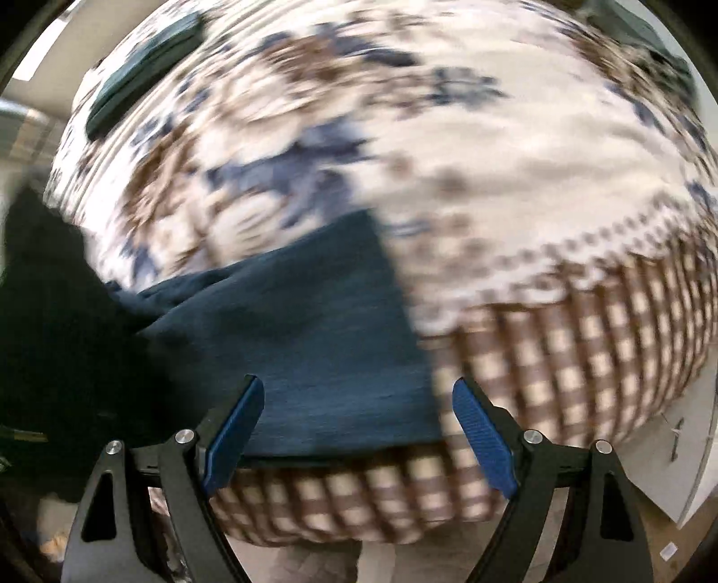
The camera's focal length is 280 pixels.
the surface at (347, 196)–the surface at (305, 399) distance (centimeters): 12
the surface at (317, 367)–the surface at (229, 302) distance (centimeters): 6
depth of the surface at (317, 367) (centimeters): 14
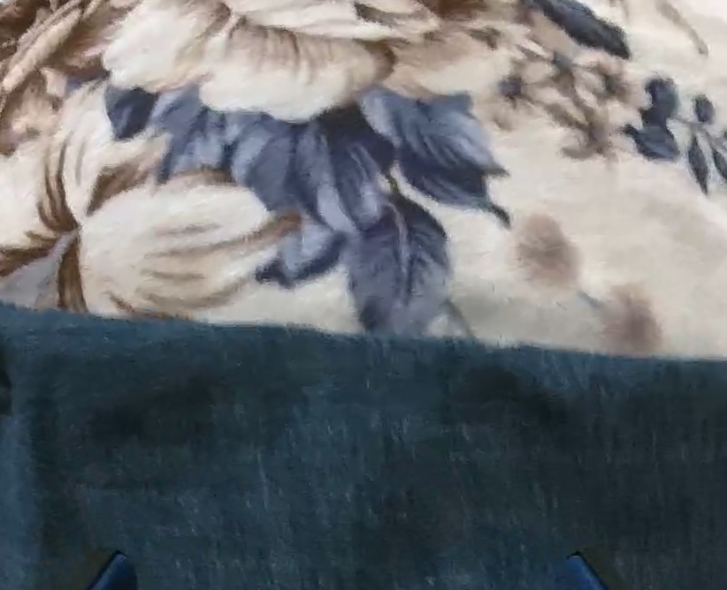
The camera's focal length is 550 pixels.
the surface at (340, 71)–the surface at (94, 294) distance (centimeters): 13
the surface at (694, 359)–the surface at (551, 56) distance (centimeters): 14
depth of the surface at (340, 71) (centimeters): 21
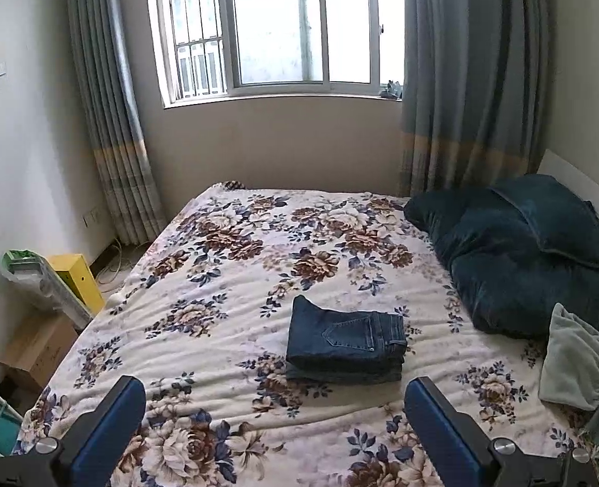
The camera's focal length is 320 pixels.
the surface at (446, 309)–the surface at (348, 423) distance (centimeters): 53
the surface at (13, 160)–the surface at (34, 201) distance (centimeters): 30
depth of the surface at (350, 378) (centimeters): 74
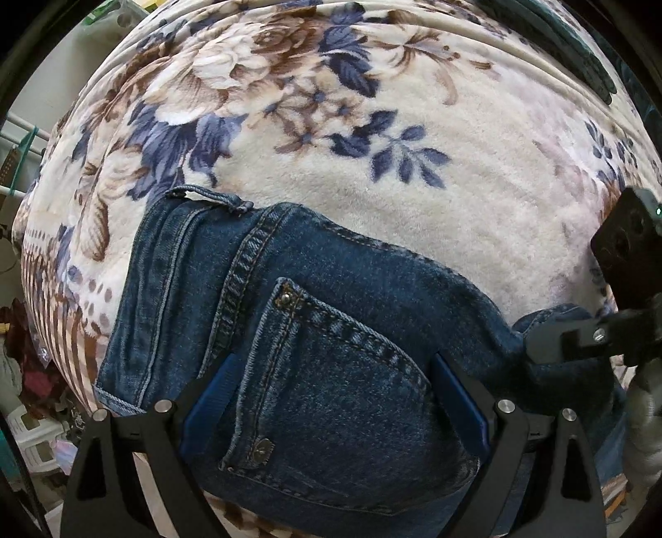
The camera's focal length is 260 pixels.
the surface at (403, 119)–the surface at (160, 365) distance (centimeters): 22
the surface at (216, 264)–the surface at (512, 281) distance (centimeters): 18
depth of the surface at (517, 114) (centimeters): 14
